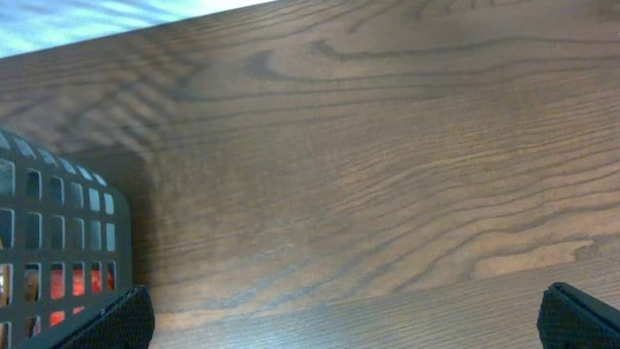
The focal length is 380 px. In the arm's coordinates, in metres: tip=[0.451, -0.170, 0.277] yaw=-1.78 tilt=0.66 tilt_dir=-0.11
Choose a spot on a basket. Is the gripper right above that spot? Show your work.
Basket: at (54, 213)
Spot straight below the gripper: (366, 280)
Offset right in the image ≈ -0.235 m
Offset up in the image ≈ 0.050 m
Image right, in the arm's axes = (cos(yaw), sin(yaw)) = (cos(-1.78), sin(-1.78)) = (-0.208, -0.978)
Image up, in the arm's axes = (-sin(yaw), cos(yaw)) = (0.978, -0.208)
Move = offset right × image right + offset up × image up = -0.235 × (-0.208, -0.978) + 0.050 × (0.978, -0.208) = (0.098, 0.219) m
Target = tip + move = (0.451, -0.170) + (0.098, 0.219) = (0.549, 0.049) m
Length of the move = √(0.098² + 0.219²) = 0.240 m
Lined up (within 0.02 m)? 0.240 ≥ 0.02, so no
